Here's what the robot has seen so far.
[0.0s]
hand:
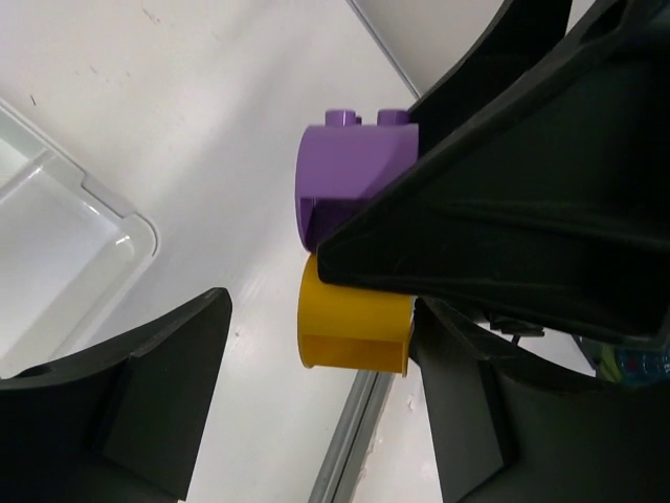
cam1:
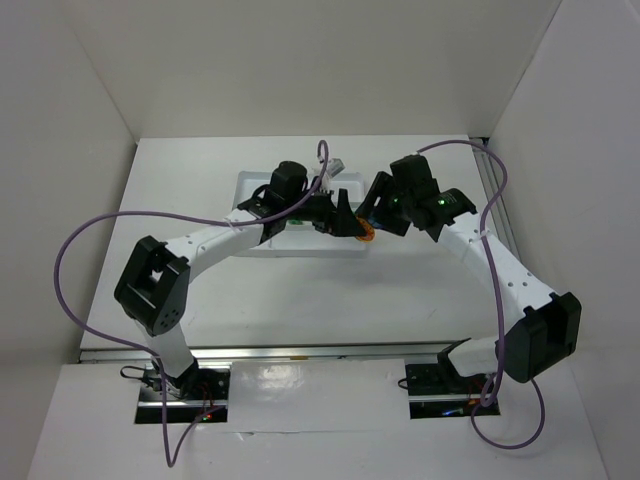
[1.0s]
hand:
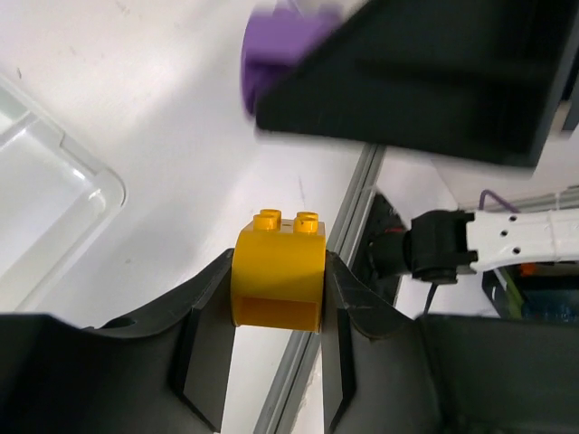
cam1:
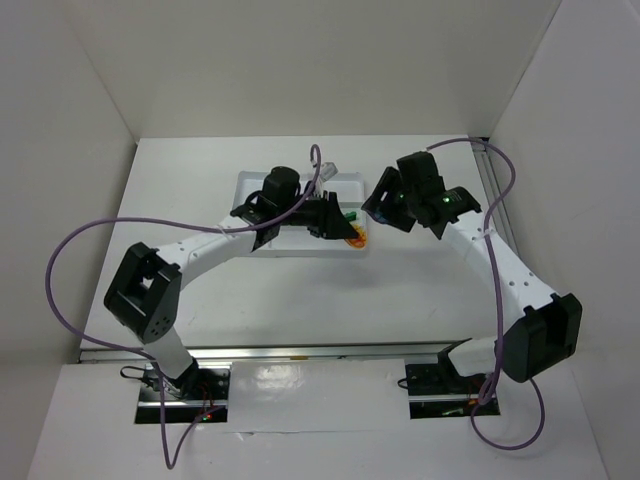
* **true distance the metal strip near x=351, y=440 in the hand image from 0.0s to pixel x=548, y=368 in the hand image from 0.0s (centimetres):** 35.3
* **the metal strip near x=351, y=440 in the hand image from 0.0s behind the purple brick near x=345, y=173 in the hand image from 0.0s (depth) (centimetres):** 28.8
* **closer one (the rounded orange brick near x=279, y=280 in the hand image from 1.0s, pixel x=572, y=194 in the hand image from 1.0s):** rounded orange brick near x=279, y=280 in the hand image from 1.0s
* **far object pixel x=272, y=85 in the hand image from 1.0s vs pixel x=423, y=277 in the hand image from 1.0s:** pixel x=423, y=277 in the hand image from 1.0s
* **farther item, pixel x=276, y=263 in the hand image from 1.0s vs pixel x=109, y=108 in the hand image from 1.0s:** pixel x=109, y=108 in the hand image from 1.0s
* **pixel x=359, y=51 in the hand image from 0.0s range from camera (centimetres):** 49.0
